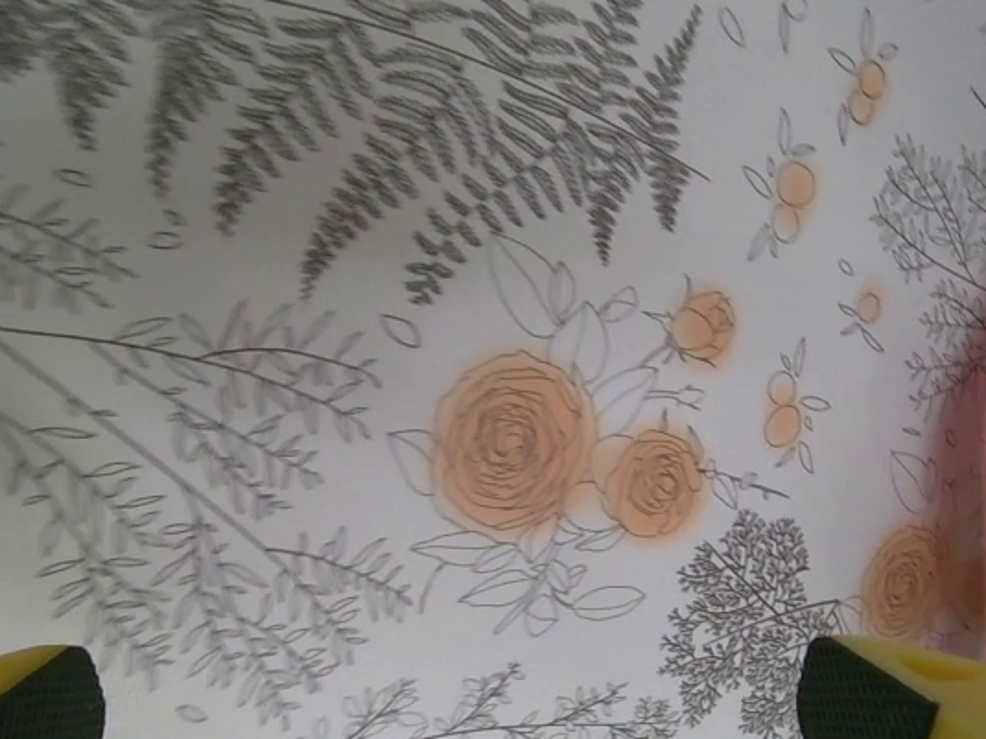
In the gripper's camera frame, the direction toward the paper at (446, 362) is up.
